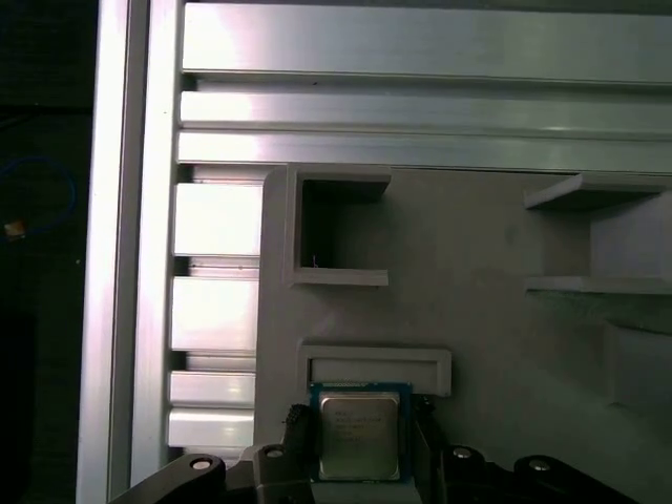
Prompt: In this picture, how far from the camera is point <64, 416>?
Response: 1.012 m

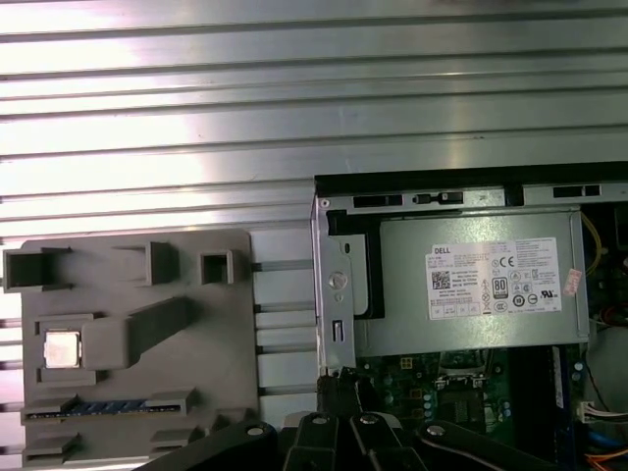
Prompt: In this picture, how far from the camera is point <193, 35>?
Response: 0.385 m

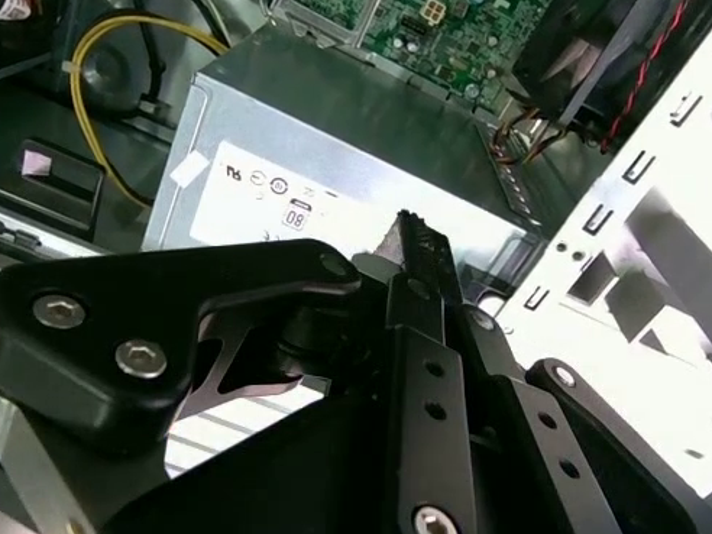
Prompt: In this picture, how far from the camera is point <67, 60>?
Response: 0.338 m

